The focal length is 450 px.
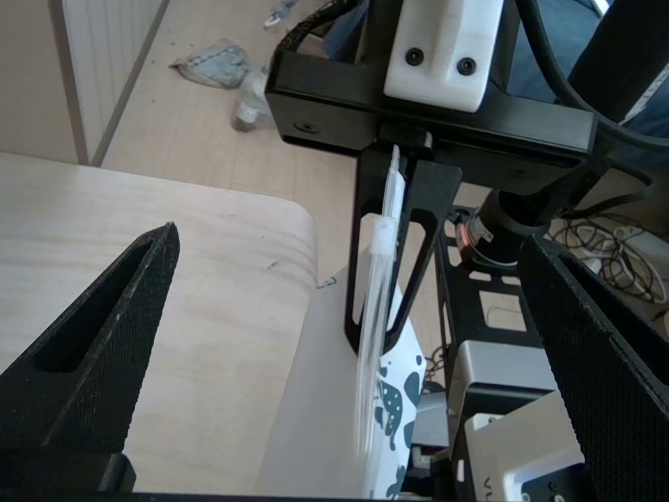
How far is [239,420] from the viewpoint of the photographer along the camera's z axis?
0.262 m

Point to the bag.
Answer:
(396, 404)

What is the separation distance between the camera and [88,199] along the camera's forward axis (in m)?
0.319

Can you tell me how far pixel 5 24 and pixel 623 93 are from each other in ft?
1.438

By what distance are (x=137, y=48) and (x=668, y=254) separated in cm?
187.7

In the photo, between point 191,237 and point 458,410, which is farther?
point 458,410

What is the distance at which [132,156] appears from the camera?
126.6 centimetres

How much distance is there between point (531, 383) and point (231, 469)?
1.239ft

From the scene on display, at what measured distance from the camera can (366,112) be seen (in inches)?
6.95

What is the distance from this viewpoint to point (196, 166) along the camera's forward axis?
1.302 metres

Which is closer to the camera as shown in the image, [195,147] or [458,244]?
[458,244]

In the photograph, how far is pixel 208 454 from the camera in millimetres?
246

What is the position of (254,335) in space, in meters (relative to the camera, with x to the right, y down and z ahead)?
(-0.053, 0.055, 0.295)

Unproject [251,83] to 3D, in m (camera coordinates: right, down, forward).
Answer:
(-0.258, -0.522, 1.400)

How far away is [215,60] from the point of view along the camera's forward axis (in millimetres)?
1561

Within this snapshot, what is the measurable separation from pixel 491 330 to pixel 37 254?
0.465 m

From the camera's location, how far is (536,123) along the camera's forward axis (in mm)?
175

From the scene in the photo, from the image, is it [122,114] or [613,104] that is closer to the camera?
[613,104]
